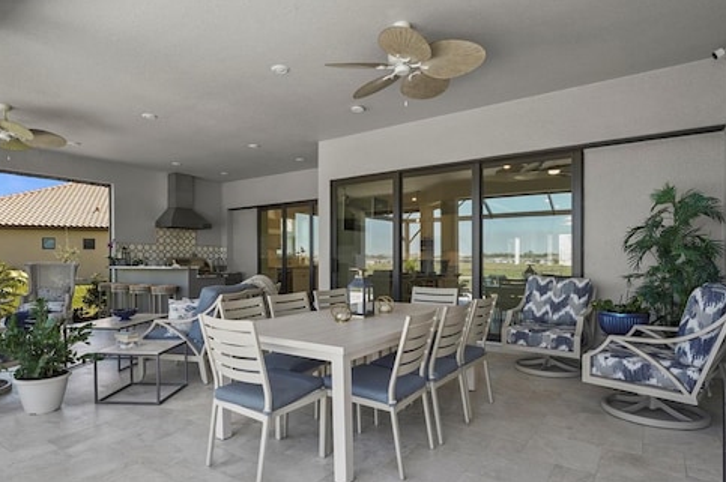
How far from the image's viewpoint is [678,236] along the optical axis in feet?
12.2

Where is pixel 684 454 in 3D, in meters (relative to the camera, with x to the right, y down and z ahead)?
(1.84, 1.23, 2.52)

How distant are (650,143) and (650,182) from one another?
14.9 inches

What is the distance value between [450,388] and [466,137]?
120 inches

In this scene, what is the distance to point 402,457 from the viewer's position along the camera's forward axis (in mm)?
2387

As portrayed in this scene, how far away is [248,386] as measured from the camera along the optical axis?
2270 mm

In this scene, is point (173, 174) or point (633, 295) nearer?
point (633, 295)

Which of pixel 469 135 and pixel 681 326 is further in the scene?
pixel 469 135

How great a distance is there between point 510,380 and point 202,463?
9.30 feet

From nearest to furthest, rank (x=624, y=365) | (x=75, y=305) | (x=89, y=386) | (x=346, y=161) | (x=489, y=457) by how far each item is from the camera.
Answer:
(x=489, y=457) → (x=624, y=365) → (x=89, y=386) → (x=346, y=161) → (x=75, y=305)

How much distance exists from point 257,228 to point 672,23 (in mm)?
7795

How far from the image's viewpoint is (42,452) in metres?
2.32

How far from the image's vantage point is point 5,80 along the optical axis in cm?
414

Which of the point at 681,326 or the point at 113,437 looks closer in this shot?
the point at 113,437

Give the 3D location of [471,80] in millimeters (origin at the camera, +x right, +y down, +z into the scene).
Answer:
(1054, -1579, 4447)

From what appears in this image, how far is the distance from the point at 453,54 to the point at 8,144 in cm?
494

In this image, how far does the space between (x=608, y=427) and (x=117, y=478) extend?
9.91ft

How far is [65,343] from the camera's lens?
3.08 m

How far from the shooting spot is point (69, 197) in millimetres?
11606

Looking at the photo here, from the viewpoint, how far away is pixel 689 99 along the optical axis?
13.8 feet

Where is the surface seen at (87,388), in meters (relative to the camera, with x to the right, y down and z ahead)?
(-2.41, 1.29, 3.53)

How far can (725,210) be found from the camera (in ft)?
13.0

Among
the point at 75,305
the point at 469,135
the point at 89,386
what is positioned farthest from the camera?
the point at 75,305
